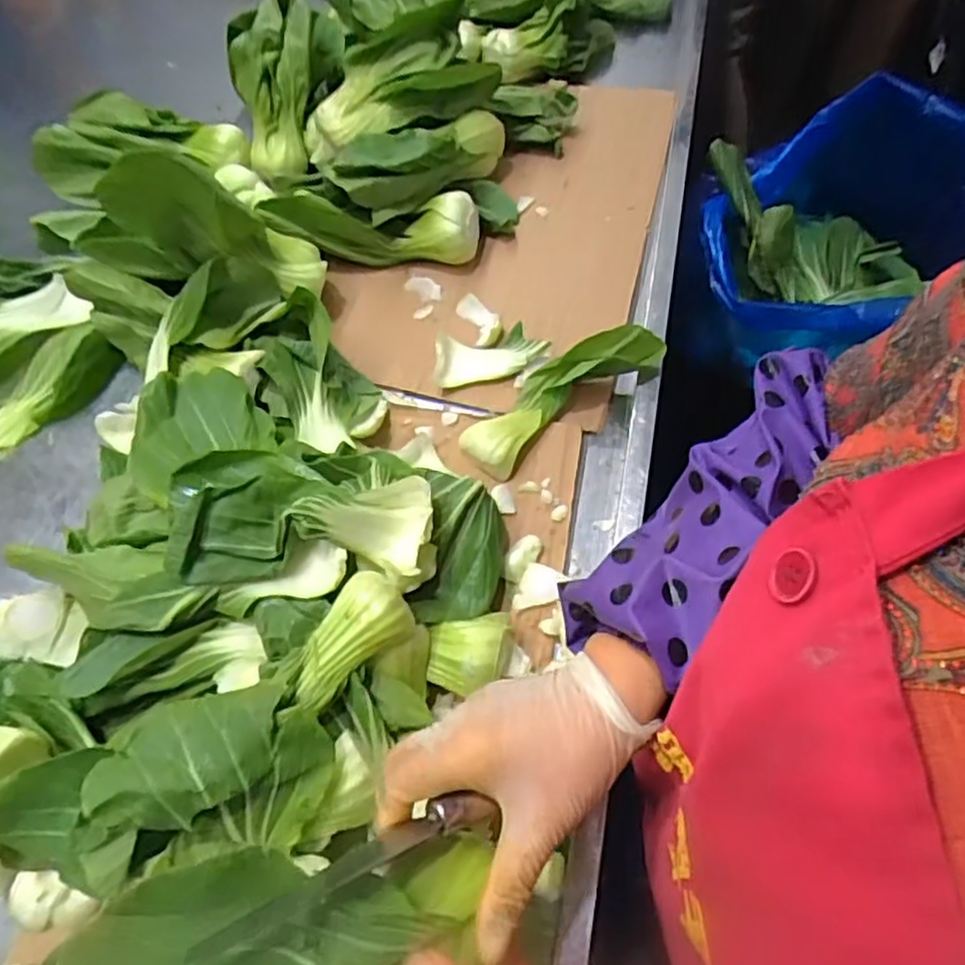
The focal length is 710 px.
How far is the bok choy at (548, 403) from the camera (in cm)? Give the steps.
Endpoints: (472, 459), (651, 330)
True span ≈ 17.3 cm
Apparent span = √((651 − 472)² + (459 − 330)²) = 221 px
Depth = focal length × true span ÷ apparent span = 710 × 17.3 ÷ 221 = 55.6 cm
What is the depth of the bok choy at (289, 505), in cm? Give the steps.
Endpoints: (171, 520), (431, 520)
True span ≈ 16.7 cm
Apparent span = 431 − 171 = 260 px
Depth = focal length × true span ÷ apparent span = 710 × 16.7 ÷ 260 = 45.6 cm
